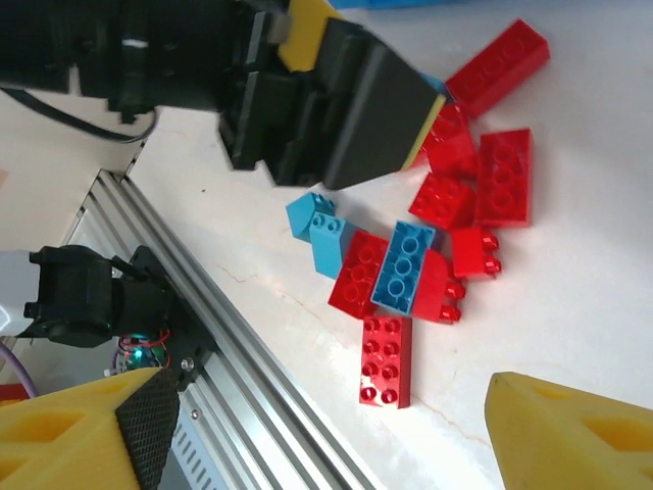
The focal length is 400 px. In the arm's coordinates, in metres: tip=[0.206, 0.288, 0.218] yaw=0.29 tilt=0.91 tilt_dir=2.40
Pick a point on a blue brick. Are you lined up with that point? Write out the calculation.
Blue brick: at (404, 268)
Spot straight below the gripper: (503, 370)
Gap right in the image ≈ -0.058 m
Gap up in the image ≈ 0.072 m
Image right, in the arm's axes = (cos(yaw), sin(yaw)) = (cos(0.29), sin(0.29)) = (0.958, 0.286)
Image up, in the arm's axes = (-sin(yaw), cos(yaw)) = (-0.286, 0.958)
Move = gap right * image right + gap up * image up = -0.058 * (0.958, 0.286) + 0.072 * (-0.286, 0.958) = (-0.076, 0.052) m
Target = tip + move = (0.206, 0.288) + (-0.076, 0.052) = (0.130, 0.340) m
Length of the move = sqrt((-0.076)^2 + 0.052^2) = 0.092 m
Lined up (within 0.02 m)? 0.092 >= 0.02, so no
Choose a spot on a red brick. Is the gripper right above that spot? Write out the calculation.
Red brick: at (386, 358)
Spot straight below the gripper: (503, 370)
Gap right in the image ≈ -0.075 m
Gap up in the image ≈ 0.008 m
Image right, in the arm's axes = (cos(yaw), sin(yaw)) = (cos(0.29), sin(0.29)) = (0.958, 0.286)
Image up, in the arm's axes = (-sin(yaw), cos(yaw)) = (-0.286, 0.958)
Move = gap right * image right + gap up * image up = -0.075 * (0.958, 0.286) + 0.008 * (-0.286, 0.958) = (-0.074, -0.014) m
Target = tip + move = (0.206, 0.288) + (-0.074, -0.014) = (0.132, 0.274) m
Length of the move = sqrt((-0.074)^2 + (-0.014)^2) = 0.075 m
Lined up (within 0.02 m)? 0.075 >= 0.02, so no
